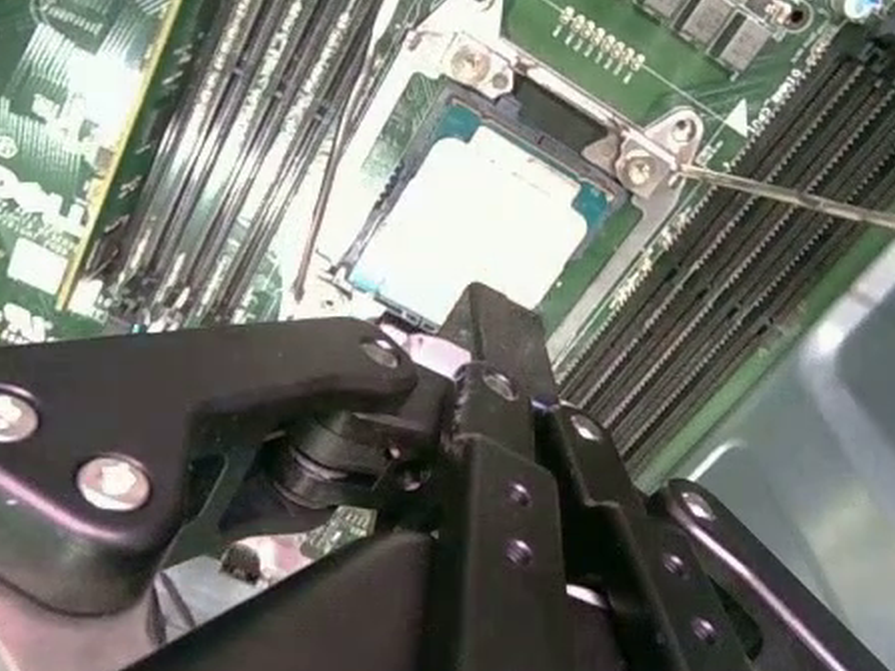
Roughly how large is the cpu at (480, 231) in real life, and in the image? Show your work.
Actual size: about 4.8 cm
Opposite edges: (427, 318), (529, 155)
Apparent size = sqrt((529 - 427)^2 + (318 - 155)^2) = 192 px
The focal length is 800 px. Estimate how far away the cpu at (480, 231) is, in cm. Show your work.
Distance from the camera = focal length * actual size / apparent size = 800 * 4.8 / 192 = 20.0 cm
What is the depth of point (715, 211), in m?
0.195
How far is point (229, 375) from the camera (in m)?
0.094
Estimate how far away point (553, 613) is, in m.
0.078
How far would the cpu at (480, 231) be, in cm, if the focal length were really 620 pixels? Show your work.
Distance from the camera = focal length * actual size / apparent size = 620 * 4.8 / 192 = 15.5 cm
